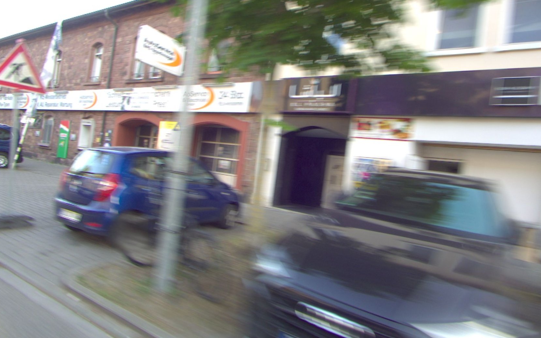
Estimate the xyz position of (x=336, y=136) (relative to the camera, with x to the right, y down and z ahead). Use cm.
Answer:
(227, -107, 1087)

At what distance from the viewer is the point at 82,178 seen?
5098mm

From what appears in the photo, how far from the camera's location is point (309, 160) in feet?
39.7

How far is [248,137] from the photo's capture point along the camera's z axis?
36.2ft

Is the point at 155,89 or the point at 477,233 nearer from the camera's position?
the point at 477,233

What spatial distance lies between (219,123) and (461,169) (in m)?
8.21

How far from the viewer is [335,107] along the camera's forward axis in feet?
29.4

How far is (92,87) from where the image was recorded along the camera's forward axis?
678 inches

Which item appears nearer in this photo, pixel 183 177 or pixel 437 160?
pixel 183 177

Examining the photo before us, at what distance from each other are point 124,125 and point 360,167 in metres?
12.0

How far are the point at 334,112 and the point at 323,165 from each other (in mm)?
3246

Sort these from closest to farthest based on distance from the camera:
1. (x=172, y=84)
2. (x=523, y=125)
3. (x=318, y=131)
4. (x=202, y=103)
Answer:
1. (x=523, y=125)
2. (x=318, y=131)
3. (x=202, y=103)
4. (x=172, y=84)

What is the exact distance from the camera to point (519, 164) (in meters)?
7.27

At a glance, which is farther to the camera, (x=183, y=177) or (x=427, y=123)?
(x=427, y=123)

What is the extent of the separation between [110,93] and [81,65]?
13.3 feet

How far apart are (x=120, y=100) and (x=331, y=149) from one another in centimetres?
1017

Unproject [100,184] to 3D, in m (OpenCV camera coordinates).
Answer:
(-2.52, 0.23, 4.92)

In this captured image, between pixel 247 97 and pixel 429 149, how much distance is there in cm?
597

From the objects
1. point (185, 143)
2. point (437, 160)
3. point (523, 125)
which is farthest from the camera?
point (437, 160)

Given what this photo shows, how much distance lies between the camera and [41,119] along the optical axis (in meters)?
20.3

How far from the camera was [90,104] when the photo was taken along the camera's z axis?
55.1 feet

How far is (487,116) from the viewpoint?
274 inches

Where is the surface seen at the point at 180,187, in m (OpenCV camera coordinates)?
(-0.98, 0.20, 3.57)
